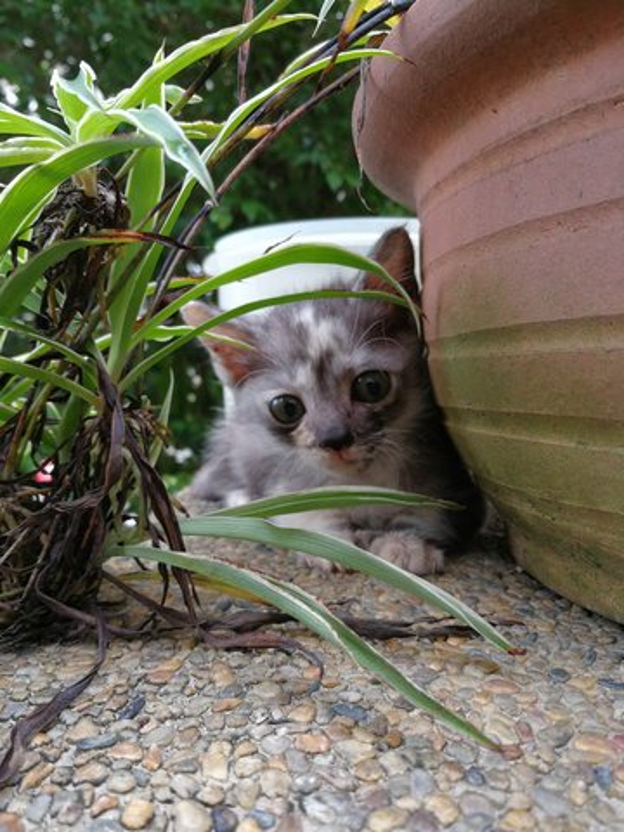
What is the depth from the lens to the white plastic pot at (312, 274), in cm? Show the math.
Edges: (203, 272), (420, 243)
Actual size across the line of sight ≈ 10.2 cm
Size in the image = √((420 - 203)² + (272 - 243)²) = 219 px
Focal length ≈ 720 px
Depth = focal length · actual size / size in the image = 720 · 10.2 / 219 = 33.5 cm
